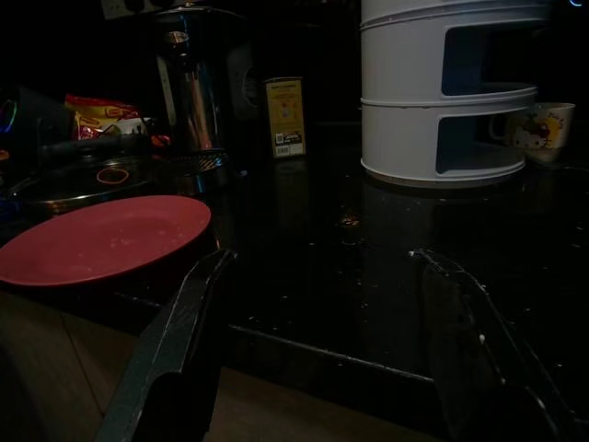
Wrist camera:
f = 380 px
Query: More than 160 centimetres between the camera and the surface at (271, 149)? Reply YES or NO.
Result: NO
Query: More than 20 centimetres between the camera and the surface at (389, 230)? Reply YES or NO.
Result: YES
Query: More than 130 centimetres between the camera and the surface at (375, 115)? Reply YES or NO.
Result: NO
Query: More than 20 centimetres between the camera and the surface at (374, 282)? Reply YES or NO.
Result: YES
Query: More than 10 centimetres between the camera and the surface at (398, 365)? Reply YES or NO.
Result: YES
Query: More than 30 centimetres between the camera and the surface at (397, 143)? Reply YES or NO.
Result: YES
